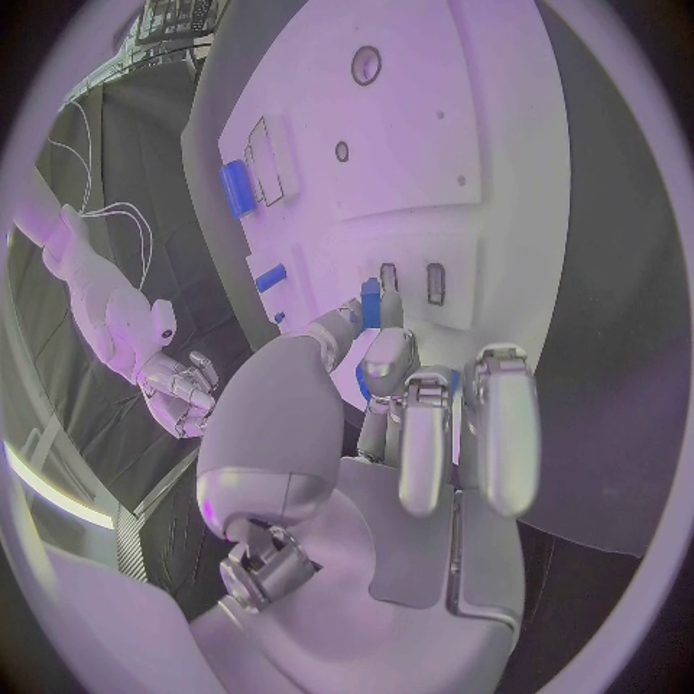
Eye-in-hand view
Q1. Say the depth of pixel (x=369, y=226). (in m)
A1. ~0.139 m

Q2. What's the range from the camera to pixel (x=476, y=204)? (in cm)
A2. ~8.5 cm

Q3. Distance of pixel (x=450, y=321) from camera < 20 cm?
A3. Yes

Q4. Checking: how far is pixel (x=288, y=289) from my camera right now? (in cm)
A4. ~25.6 cm

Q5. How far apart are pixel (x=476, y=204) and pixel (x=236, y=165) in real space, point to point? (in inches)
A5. ~10.6 in

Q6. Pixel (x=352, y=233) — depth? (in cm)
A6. ~15.3 cm

